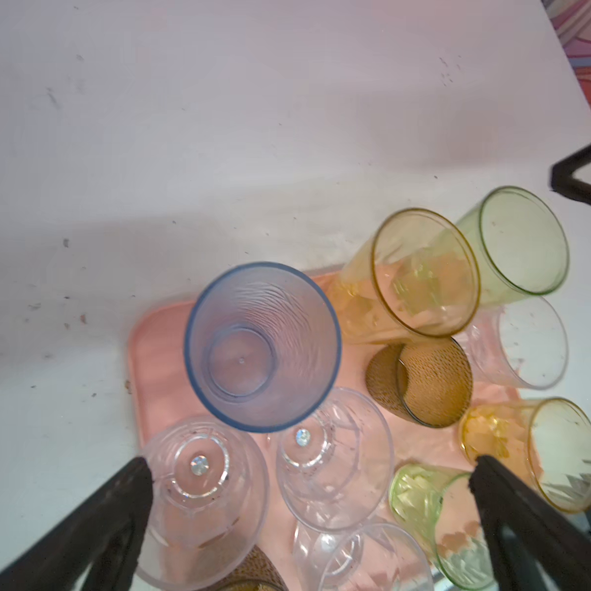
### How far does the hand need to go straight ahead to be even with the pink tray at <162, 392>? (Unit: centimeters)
The pink tray at <162, 392> is 15.1 centimeters ahead.

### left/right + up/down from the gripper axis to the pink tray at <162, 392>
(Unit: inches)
The alignment correction needed for the pink tray at <162, 392> in gripper coordinates is 4.8 inches to the left and 4.2 inches down.

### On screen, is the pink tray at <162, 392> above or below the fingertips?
In the picture, the pink tray at <162, 392> is above the fingertips.

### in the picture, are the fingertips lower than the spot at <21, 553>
No.

